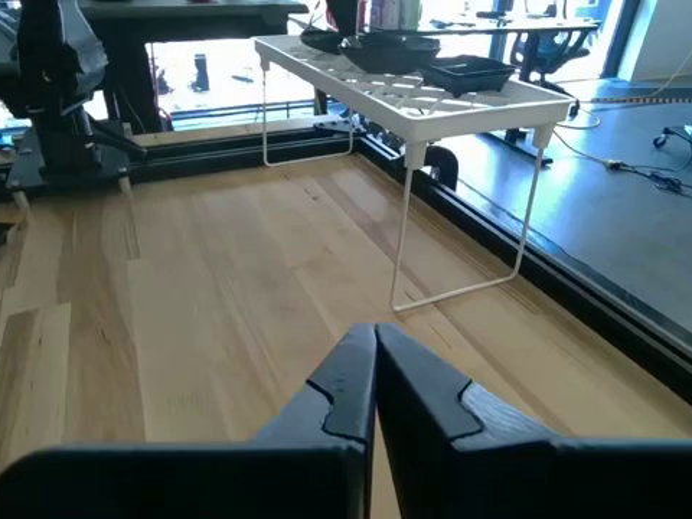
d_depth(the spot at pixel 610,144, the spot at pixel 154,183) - 272.3 cm
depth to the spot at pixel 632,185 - 273.3 cm
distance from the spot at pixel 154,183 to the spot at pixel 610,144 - 349.9 cm
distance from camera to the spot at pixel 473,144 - 329.8 cm
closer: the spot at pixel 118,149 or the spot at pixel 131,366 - the spot at pixel 131,366
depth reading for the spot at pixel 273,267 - 41.7 cm
